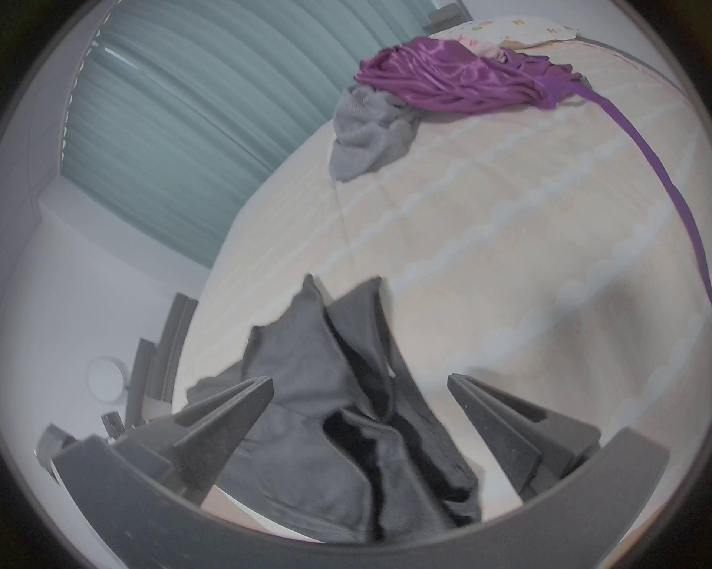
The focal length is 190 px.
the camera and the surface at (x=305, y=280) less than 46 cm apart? yes
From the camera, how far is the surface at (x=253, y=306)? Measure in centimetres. Maybe 32.4 cm.
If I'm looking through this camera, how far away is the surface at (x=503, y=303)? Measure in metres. Looks like 0.102 m.
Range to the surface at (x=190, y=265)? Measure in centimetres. The depth is 193.2 cm.
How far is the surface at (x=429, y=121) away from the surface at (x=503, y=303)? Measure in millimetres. The distance is about 312 mm.
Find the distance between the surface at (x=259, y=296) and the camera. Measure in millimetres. Maybe 324 mm.
